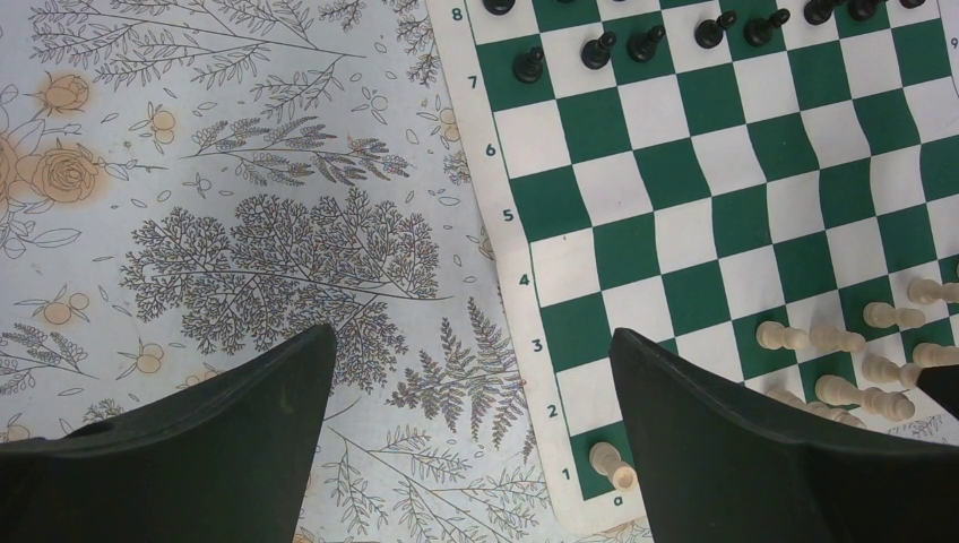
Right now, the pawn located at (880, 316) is 28 cm from the gripper tips.
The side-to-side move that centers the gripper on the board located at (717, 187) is 14 cm to the right.
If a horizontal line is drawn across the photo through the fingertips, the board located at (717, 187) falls above it.
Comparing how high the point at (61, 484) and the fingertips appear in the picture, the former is lower.
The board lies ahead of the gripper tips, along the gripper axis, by 14 cm.
